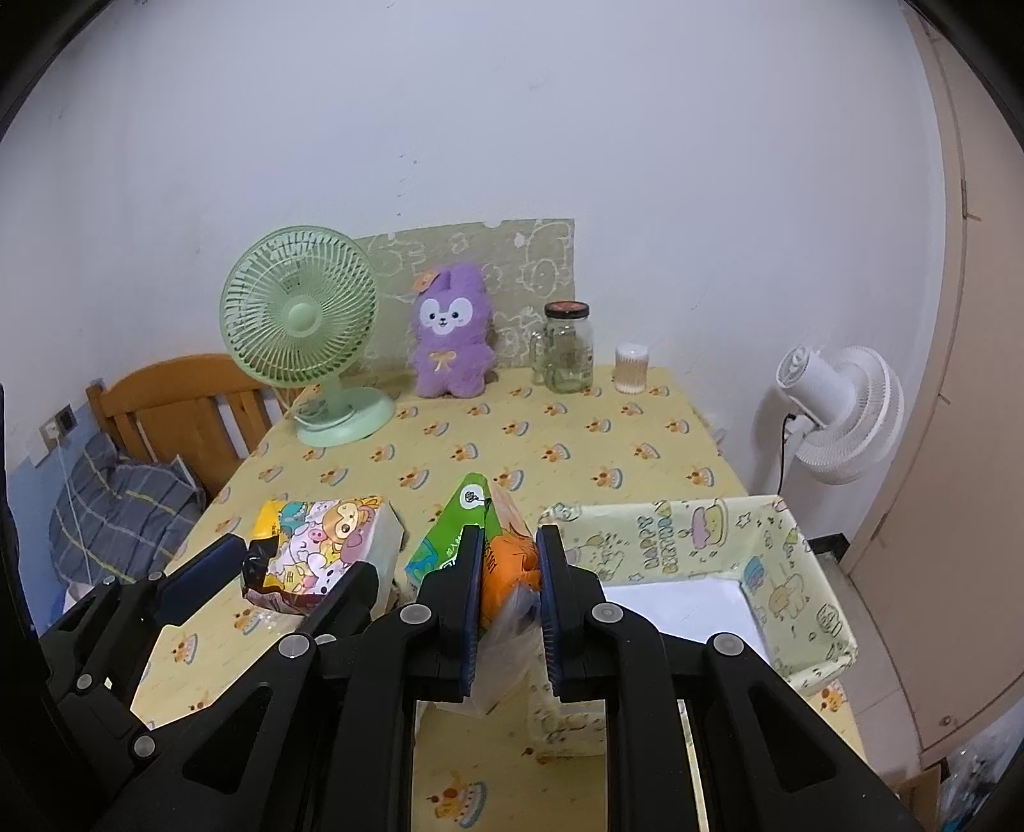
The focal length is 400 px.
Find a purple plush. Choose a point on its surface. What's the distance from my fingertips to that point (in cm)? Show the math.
Where the fingertips would meet: at (512, 547), depth ≈ 12.9 cm
Purple plush: at (453, 356), depth ≈ 61.9 cm
Ahead = object depth − fingertip depth = 61.9 − 12.9 = 49.0 cm
Right of the fingertips ≈ -9.0 cm
Down from the fingertips ≈ -16.7 cm
Straight-line distance = √(ahead² + right² + down²) = √(49.0² + (-9.0)² + (-16.7)²) = 52.5 cm
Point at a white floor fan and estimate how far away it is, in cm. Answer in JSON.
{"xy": [837, 417], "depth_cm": 54.6}
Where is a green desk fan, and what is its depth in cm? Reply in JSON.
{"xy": [300, 296], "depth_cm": 40.1}
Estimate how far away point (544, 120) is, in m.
0.50
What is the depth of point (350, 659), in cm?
6.5
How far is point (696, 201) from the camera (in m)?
0.56
